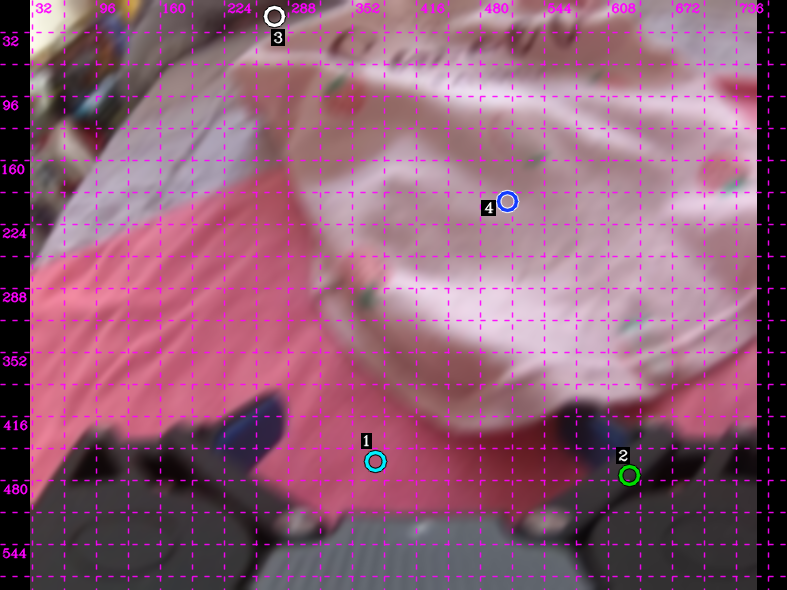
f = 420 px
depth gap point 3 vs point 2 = 575 mm
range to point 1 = 147 mm
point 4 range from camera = 198 mm
